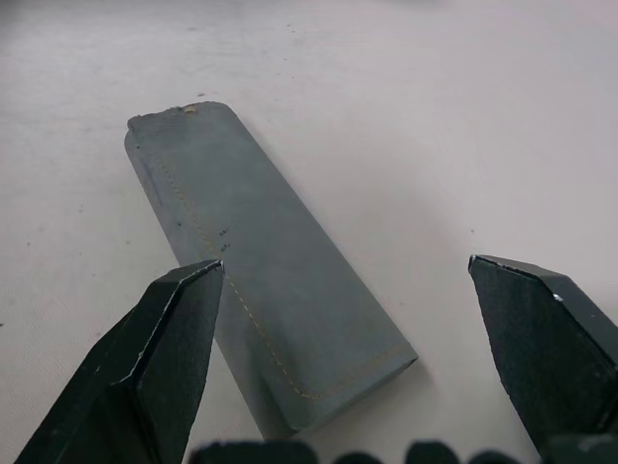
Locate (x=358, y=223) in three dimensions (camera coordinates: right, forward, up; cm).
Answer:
(1.7, 13.2, 0.3)

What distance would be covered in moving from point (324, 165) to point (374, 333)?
7.9 centimetres

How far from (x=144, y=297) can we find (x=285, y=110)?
0.121 metres

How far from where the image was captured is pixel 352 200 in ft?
0.455

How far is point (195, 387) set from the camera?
7.3cm

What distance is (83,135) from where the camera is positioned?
5.44 inches

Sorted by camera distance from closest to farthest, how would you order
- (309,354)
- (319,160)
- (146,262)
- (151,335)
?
(151,335) < (309,354) < (146,262) < (319,160)

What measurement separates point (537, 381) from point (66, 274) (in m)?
0.111

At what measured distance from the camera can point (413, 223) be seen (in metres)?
0.135

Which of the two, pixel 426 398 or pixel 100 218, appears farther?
pixel 100 218

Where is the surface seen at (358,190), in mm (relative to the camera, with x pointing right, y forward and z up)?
(18, 143, 15)

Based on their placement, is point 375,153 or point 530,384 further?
point 375,153

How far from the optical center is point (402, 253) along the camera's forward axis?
0.406ft

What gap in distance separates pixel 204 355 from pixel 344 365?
0.094 ft

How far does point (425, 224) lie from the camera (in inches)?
5.33

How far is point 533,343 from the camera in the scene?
0.065 meters

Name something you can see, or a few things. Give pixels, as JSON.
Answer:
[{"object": "case", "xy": [256, 281]}]

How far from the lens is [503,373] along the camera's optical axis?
0.242 feet
